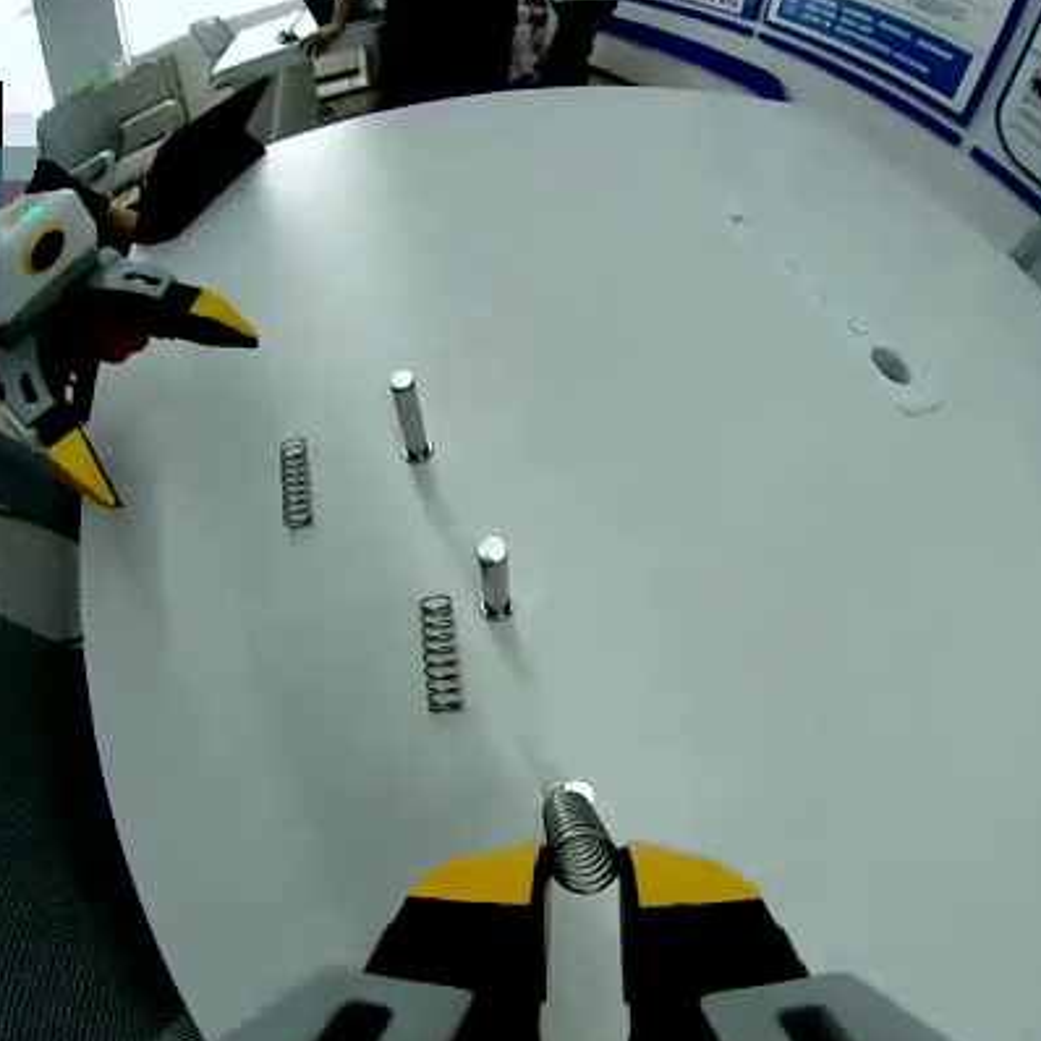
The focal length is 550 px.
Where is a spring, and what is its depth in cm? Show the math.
Position in the image: (438, 634)
Edge pixels: (435, 594), (445, 712)
Size in the image = √((445 - 435)² + (712 - 594)²) = 118 px
Real size ≈ 5.6 cm
Depth = focal length · real size / size in the image = 550 · 5.6 / 118 = 26.1 cm
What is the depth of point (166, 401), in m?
0.29
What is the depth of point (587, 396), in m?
0.32
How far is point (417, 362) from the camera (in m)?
0.32
